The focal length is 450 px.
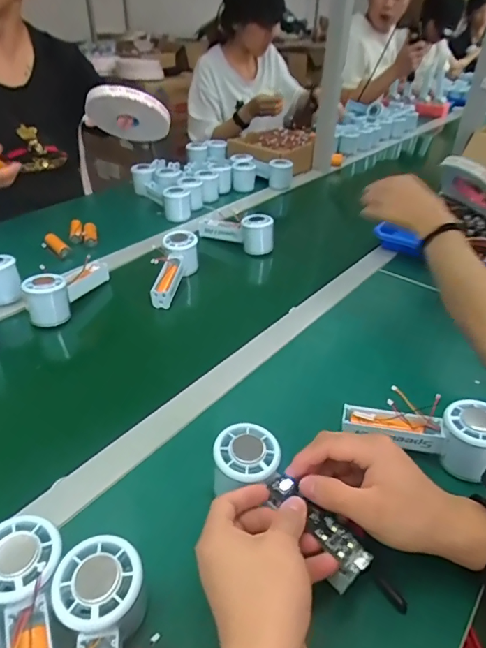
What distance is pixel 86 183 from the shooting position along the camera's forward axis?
102.1 centimetres

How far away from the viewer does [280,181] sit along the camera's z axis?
3.651ft

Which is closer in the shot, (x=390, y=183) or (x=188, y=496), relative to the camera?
(x=188, y=496)

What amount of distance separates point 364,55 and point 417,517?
1.833 m

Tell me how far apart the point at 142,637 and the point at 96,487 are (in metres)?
0.160

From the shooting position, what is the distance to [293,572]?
10.86 inches

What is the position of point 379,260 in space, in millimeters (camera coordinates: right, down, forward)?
(253, -118, 829)

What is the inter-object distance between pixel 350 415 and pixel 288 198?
0.800 metres

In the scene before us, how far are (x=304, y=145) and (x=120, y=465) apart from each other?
94.2 cm

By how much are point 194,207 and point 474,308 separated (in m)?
0.633

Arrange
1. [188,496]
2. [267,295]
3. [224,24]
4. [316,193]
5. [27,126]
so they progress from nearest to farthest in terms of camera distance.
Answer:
[188,496]
[267,295]
[27,126]
[316,193]
[224,24]

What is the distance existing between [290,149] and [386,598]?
1.004 metres

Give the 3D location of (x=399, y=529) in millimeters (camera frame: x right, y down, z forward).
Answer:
(114, 150, 326)

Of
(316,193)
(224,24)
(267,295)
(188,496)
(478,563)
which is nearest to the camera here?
(478,563)

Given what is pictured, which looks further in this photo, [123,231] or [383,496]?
[123,231]

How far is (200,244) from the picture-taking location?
0.873 metres

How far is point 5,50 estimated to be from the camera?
93.1cm

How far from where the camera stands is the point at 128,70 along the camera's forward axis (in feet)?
5.685

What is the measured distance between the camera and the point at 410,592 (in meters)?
0.346

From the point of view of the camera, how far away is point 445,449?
1.425 feet

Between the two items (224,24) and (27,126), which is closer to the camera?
(27,126)

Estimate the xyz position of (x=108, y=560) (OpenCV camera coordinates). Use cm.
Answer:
(-9.2, 16.1, 30.6)

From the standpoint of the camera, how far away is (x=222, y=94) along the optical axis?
4.749 ft
